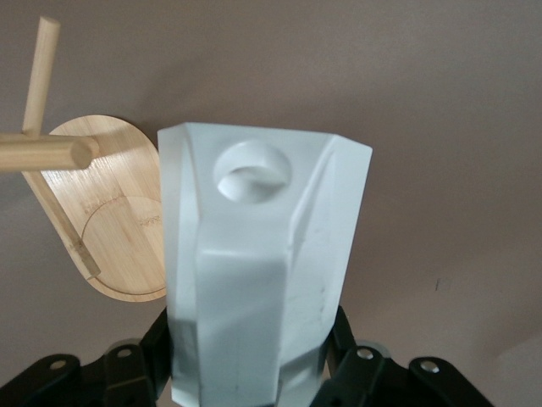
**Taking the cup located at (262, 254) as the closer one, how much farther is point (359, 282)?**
roughly 37.2 cm

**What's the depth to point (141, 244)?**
roughly 38.0 cm

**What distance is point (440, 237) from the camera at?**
roughly 47.5 cm

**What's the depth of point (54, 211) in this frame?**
roughly 21.1 cm

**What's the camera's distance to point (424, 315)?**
roughly 49.6 cm

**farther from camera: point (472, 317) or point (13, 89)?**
point (472, 317)

